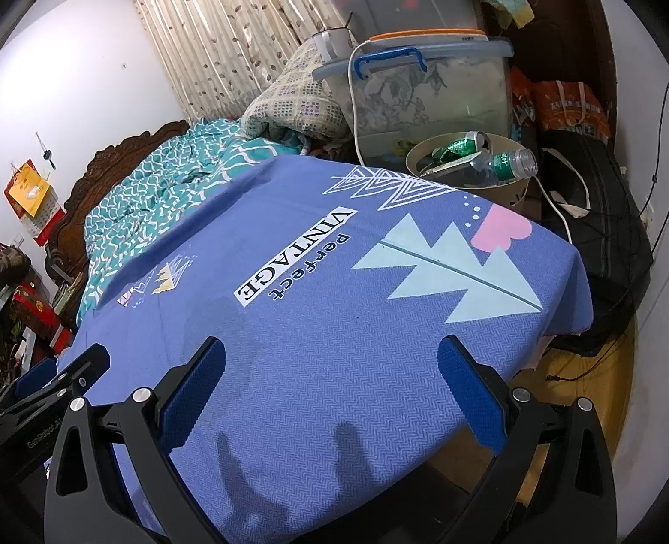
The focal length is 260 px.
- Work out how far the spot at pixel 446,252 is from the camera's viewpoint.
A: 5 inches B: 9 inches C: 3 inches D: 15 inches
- B: 9 inches
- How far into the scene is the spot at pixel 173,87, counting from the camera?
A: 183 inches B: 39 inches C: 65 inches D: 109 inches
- C: 65 inches
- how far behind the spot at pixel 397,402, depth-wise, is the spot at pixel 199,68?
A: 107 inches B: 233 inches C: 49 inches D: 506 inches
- C: 49 inches
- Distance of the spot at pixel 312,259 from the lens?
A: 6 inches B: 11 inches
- B: 11 inches
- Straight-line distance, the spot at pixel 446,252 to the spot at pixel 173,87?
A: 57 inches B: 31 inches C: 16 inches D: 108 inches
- D: 108 inches
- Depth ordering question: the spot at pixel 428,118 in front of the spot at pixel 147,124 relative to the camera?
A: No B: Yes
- B: Yes
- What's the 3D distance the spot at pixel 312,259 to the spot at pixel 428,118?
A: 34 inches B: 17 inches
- B: 17 inches
